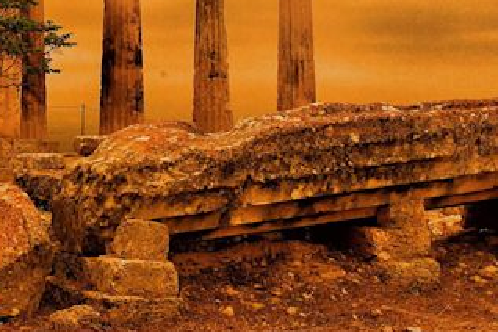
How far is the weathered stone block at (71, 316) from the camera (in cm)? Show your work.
Endpoints: (48, 319), (101, 314)
Actual span ≈ 38.8 cm
Span in the image = sqrt((101 - 48)^2 + (319 - 314)^2) = 53 px
Focal length ≈ 1010 px
Depth = focal length * actual span / span in the image = 1010 * 38.8 / 53 = 739.4 cm
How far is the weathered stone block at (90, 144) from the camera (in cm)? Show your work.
Endpoints: (73, 142), (101, 142)
Actual span ≈ 32.9 cm
Span in the image = 101 - 73 = 28 px
Depth = focal length * actual span / span in the image = 1010 * 32.9 / 28 = 1186.8 cm
